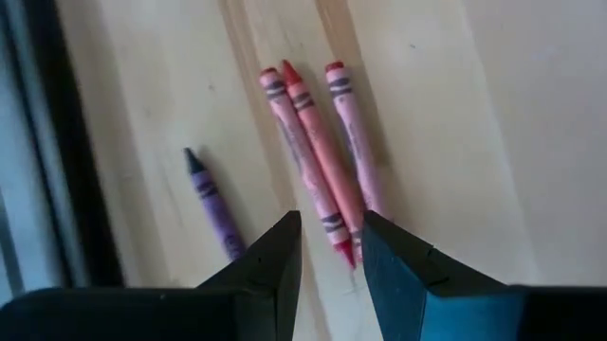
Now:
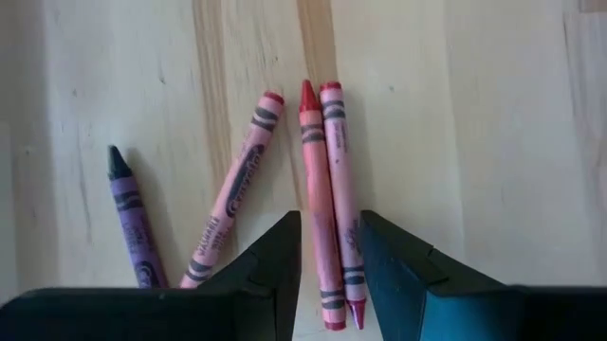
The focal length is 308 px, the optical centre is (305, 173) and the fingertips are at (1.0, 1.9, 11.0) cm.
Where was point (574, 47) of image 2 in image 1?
out of view
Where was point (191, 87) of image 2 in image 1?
[235, 88]
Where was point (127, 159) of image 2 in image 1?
[199, 156]
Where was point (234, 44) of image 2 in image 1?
[264, 42]
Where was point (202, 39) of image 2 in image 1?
[237, 47]
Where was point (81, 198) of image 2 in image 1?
[169, 197]
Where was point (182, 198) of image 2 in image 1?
[248, 180]
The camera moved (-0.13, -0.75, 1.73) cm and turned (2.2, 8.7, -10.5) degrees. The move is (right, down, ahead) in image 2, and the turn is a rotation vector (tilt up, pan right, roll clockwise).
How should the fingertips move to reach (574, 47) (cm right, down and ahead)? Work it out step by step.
Same point in image 1: out of view, so can't triangulate
Estimated depth ≈ 11.4 cm
Right of the camera = (x - centre x) * depth / focal length = (574 - 305) * 11.4 / 308 = 10.0 cm
Down from the camera = (y - centre y) * depth / focal length = (47 - 173) * 11.4 / 308 = -4.7 cm
From the fingertips = (right, down, depth) - fingertips = (10.0, -4.7, 11.4) - (1.0, 1.9, 11.0) = (9.0, -6.6, 0.4) cm
Is that point where the fingertips would close? no
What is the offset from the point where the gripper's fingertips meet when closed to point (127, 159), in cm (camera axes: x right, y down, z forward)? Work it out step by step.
Same point in image 1: (199, 156)
Lens distortion: small
Corrected for the turn = (199, 156) rotated by (-2.2, -8.7, 10.5) degrees = (148, 142)
Parallax in x = 148 - 127 = 21 px
Pixels from centre = 148 - 305 = -157 px
Depth = (focal length * move right - pixels from centre * move ahead) / parallax = (308 * (-0.13) - (-157) * 1.73) / 21 = (-40.04 - (-271.61)) / 21 = 231.57 / 21 = 11.0 cm
Right of the camera = (x - centre x) * depth / focal length = (127 - 305) * 11.0 / 308 = -6.4 cm
Down from the camera = (y - centre y) * depth / focal length = (159 - 173) * 11.0 / 308 = -0.5 cm
From the fingertips = (right, down, depth) - fingertips = (-6.4, -0.5, 11.0) - (1.0, 1.9, 11.0) = (-7.4, -2.4, 0.0) cm
Is that point where the fingertips would close? no
